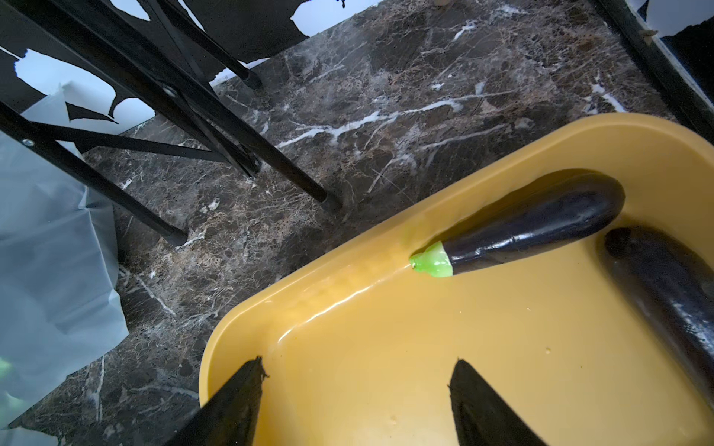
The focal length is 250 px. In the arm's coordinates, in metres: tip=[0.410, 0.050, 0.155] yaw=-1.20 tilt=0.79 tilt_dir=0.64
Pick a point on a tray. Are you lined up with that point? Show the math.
Tray: pixel (386, 366)
Where the gripper would land if lowered vertically: (394, 337)
Error right in the image ≈ -0.009 m
Error up in the image ≈ -0.023 m
Image right, in the arm's axes = (cos(yaw), sin(yaw)) = (cos(-1.20), sin(-1.20)) = (0.362, -0.932)
Image up, in the arm's axes = (-sin(yaw), cos(yaw)) = (0.932, 0.362)
Move = error right × image right + error up × image up = -0.009 × (0.362, -0.932) + (-0.023) × (0.932, 0.362) = (-0.025, 0.000) m
Goal = tip + move = (0.410, 0.050) + (-0.025, 0.000) = (0.385, 0.050) m
Distance to move = √((-0.025)² + 0.000²) = 0.025 m
Lined up (within 0.02 m)? 0.025 ≥ 0.02, so no
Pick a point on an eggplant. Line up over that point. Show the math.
Eggplant: pixel (540, 228)
Where the gripper would land if lowered vertically: (394, 337)
Error right in the image ≈ 0.113 m
Error up in the image ≈ 0.076 m
Image right, in the arm's axes = (cos(yaw), sin(yaw)) = (cos(-1.20), sin(-1.20)) = (0.362, -0.932)
Image up, in the arm's axes = (-sin(yaw), cos(yaw)) = (0.932, 0.362)
Move = error right × image right + error up × image up = 0.113 × (0.362, -0.932) + 0.076 × (0.932, 0.362) = (0.112, -0.078) m
Goal = tip + move = (0.410, 0.050) + (0.112, -0.078) = (0.522, -0.028) m
Distance to move = √(0.112² + (-0.078)²) = 0.136 m
Lined up already (within 0.02 m)? 0.136 ≥ 0.02, so no
